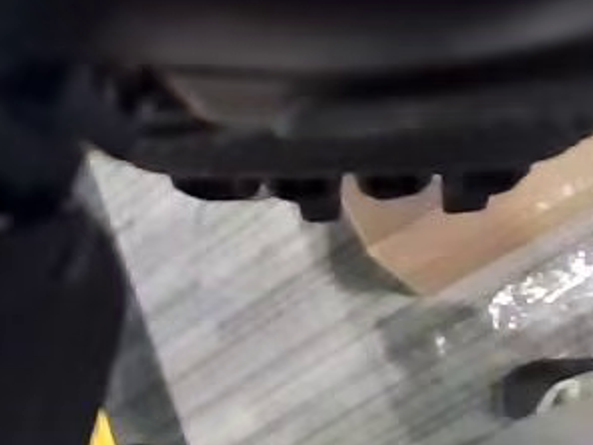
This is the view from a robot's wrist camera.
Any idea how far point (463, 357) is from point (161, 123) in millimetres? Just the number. 538
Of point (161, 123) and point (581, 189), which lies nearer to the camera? point (161, 123)
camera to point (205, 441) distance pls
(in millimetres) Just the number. 629
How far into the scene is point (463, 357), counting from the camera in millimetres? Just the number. 558
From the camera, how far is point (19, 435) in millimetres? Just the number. 58
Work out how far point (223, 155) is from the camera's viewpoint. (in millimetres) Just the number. 73
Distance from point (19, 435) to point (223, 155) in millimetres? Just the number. 38
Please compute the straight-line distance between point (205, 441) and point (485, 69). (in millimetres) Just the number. 633
